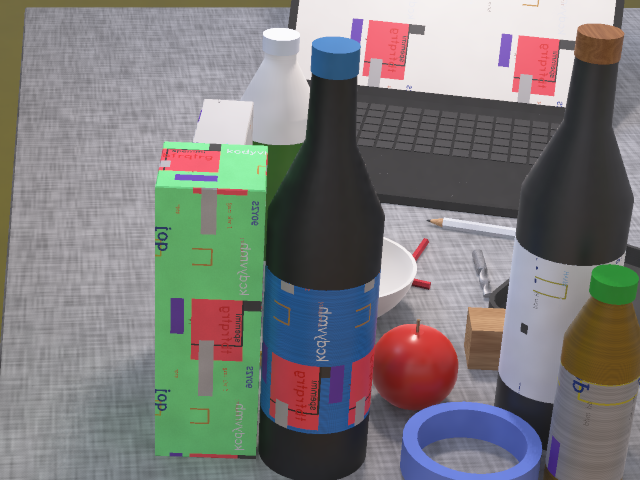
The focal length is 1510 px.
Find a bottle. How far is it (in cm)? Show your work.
Pixel: (564, 230)
Opposite edges: (544, 449), (599, 24)
Size in the image = √((599 − 544)² + (449 − 24)²) = 429 px
Real size ≈ 30.6 cm
Depth = focal length × real size ÷ size in the image = 1510 × 30.6 ÷ 429 = 107.7 cm
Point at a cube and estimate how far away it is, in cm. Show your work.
Pixel: (484, 337)
Opposite edges: (480, 369), (486, 308)
Size in the image = √((486 − 480)² + (369 − 308)²) = 61 px
Real size ≈ 4.8 cm
Depth = focal length × real size ÷ size in the image = 1510 × 4.8 ÷ 61 = 118.8 cm
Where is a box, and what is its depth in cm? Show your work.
Pixel: (208, 298)
Opposite edges: (200, 456), (212, 144)
Size in the image = √((212 − 200)² + (456 − 144)²) = 312 px
Real size ≈ 21.7 cm
Depth = focal length × real size ÷ size in the image = 1510 × 21.7 ÷ 312 = 105.0 cm
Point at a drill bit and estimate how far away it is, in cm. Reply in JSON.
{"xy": [481, 271], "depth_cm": 128.5}
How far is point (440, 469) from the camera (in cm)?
100.4
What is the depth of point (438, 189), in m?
1.418
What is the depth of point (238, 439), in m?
1.035
